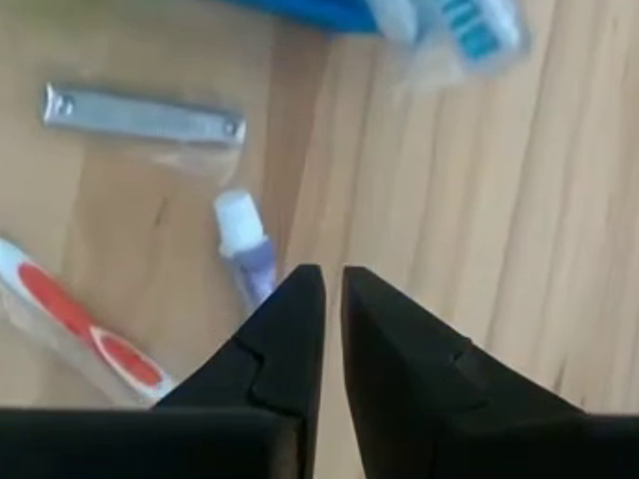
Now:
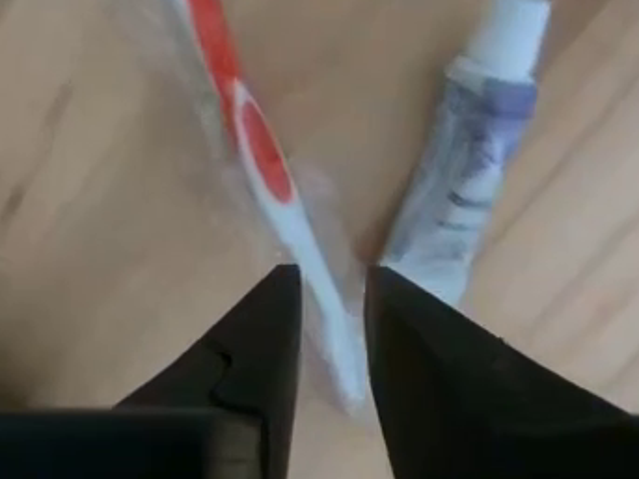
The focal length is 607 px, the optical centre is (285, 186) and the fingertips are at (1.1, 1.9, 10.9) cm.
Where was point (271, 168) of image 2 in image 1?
[137, 368]
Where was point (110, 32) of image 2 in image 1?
out of view
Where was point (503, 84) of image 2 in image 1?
[246, 252]
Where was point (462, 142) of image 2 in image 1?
[249, 292]
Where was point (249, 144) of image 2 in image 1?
[116, 362]
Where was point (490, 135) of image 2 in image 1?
[257, 283]
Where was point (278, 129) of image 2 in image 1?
[134, 339]
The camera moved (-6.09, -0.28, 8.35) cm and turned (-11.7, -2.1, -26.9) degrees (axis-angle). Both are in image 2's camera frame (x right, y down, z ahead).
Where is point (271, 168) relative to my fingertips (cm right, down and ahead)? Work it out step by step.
Match in image 1: (137, 368)
Lens distortion: small
Without the rotation = (137, 368) rotated by (11.7, 2.1, 26.9) degrees = (128, 165)
Parallax in x = 128 − 271 = -143 px
Pixels from centre = 128 − 285 = -157 px
Depth = (focal length × move right − pixels from centre × move ahead) / parallax = (607 × (-6.09) − (-157) × 8.35) / (-143) = (-3696.63 − (-1310.95)) / (-143) = -2385.68 / (-143) = 16.7 cm
Right of the camera = (x − centre x) × depth / focal length = (271 − 285) × 16.7 / 607 = -0.4 cm
Down from the camera = (y − centre y) × depth / focal length = (168 − 186) × 16.7 / 607 = -0.5 cm
Offset = (right, down, depth) − fingertips = (-0.4, -0.5, 16.7) − (1.1, 1.9, 10.9) = (-1.5, -2.4, 5.8) cm
Would the fingertips close on that exact spot? no
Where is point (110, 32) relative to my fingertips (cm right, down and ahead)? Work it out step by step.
Match in image 1: out of view, so can't triangulate
Estimated depth ≈ 15.7 cm
Right of the camera = (x − centre x) × depth / focal length = (110 − 285) × 15.7 / 607 = -4.5 cm
Down from the camera = (y − centre y) × depth / focal length = (32 − 186) × 15.7 / 607 = -4.0 cm
Offset = (right, down, depth) − fingertips = (-4.5, -4.0, 15.7) − (1.1, 1.9, 10.9) = (-5.6, -5.9, 4.8) cm
Would the fingertips close on that exact spot? no
